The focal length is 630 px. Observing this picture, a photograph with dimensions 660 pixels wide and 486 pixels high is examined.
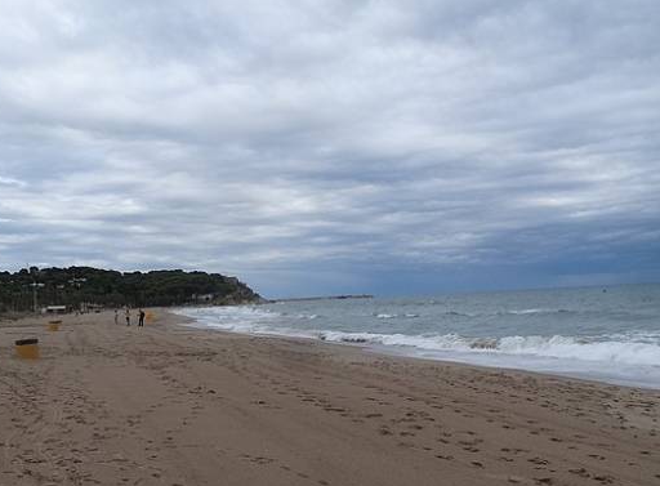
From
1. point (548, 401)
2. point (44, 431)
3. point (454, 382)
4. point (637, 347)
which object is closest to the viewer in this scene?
point (44, 431)

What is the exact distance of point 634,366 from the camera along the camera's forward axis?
58.2 ft

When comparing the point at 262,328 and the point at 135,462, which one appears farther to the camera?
the point at 262,328

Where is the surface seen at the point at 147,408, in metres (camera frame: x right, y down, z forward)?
(-2.95, 2.67, 9.82)

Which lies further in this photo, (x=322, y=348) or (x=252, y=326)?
(x=252, y=326)

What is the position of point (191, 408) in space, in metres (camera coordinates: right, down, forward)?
(-2.24, 2.67, 9.85)

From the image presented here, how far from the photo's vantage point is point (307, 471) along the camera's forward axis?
20.6ft

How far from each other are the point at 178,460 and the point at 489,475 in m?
3.24

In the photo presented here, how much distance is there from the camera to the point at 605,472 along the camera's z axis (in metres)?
6.54

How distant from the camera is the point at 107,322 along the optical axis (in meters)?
59.5

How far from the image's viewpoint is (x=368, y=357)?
65.6ft

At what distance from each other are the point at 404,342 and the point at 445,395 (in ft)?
53.8

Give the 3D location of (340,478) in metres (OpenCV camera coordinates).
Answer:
(0.10, 2.31, 6.04)

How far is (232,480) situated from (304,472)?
0.76 meters

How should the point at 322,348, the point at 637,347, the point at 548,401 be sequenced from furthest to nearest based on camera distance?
1. the point at 322,348
2. the point at 637,347
3. the point at 548,401

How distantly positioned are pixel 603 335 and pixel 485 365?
11.1 metres

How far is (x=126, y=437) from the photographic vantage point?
766 centimetres

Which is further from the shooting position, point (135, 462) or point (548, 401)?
point (548, 401)

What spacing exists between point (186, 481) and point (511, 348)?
2008 centimetres

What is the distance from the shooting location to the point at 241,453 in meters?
6.96

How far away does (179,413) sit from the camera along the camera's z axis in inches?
369

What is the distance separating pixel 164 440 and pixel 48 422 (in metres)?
2.31

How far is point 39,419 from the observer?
29.1 ft
